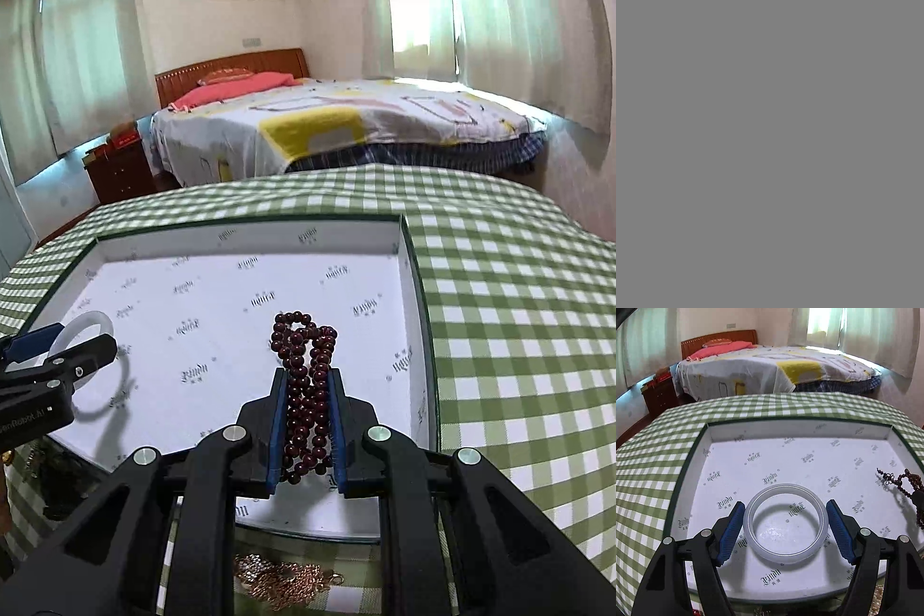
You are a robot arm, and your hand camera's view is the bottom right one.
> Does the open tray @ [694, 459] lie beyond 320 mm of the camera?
No.
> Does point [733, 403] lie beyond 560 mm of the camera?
No.
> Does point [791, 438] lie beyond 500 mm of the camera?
No.
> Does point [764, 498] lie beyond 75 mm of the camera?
Yes.
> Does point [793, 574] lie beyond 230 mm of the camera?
No.
